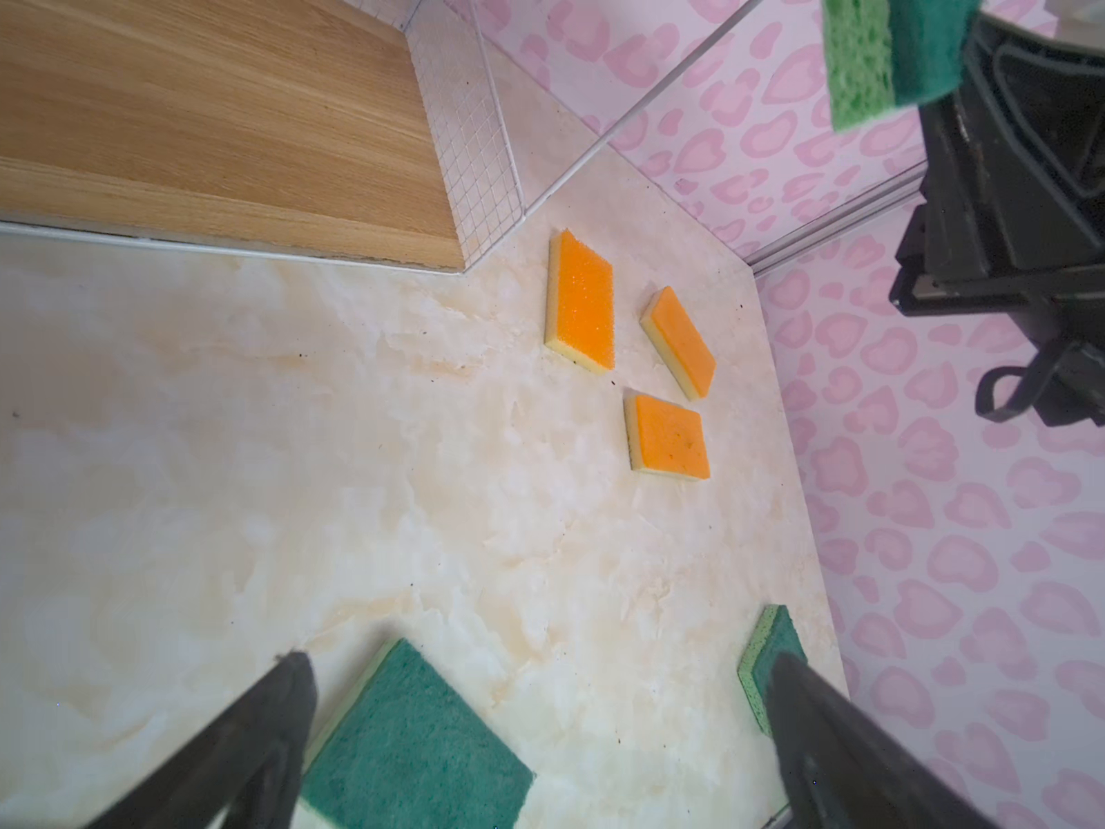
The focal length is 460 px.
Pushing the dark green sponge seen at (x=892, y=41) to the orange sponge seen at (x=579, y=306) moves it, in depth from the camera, farther
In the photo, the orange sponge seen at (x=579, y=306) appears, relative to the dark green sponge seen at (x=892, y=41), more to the left.
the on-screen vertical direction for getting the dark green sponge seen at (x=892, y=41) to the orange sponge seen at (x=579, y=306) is down
